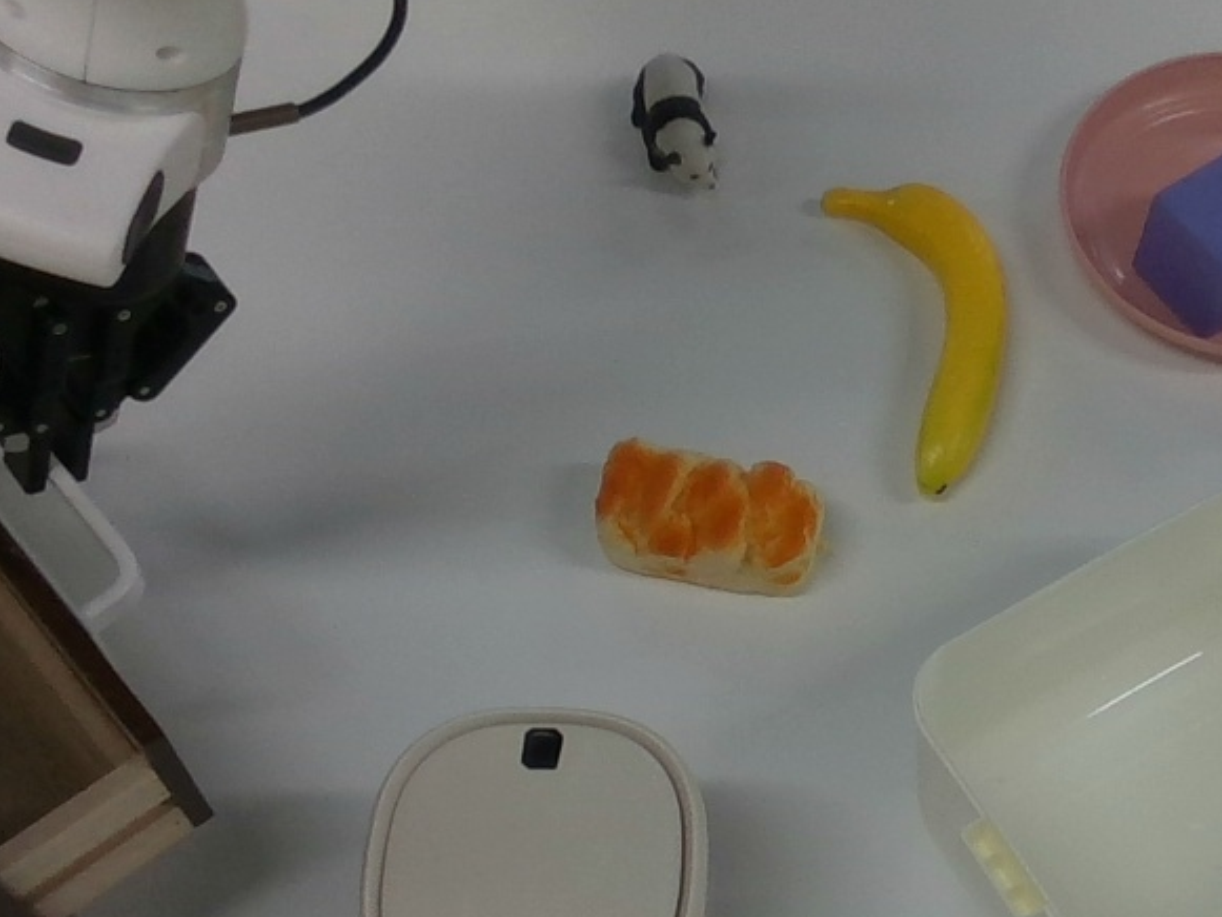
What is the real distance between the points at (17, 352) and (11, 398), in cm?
3.7
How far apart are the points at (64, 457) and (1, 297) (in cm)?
12.0
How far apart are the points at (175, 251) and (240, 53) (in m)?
0.086
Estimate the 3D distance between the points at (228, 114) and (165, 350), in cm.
14.3
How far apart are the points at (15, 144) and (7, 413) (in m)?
0.170
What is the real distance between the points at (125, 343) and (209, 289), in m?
0.041
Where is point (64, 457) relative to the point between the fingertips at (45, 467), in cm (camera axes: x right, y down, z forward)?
0.8, -0.4, 0.0
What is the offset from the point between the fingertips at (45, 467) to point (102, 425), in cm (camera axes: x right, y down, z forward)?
2.7, -1.6, -1.0
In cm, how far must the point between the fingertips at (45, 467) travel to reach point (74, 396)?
4.3
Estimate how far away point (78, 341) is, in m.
0.708
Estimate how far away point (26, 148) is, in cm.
57.8
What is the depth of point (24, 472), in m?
0.756
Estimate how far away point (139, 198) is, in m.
0.588
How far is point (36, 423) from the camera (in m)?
0.728
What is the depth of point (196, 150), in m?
0.617
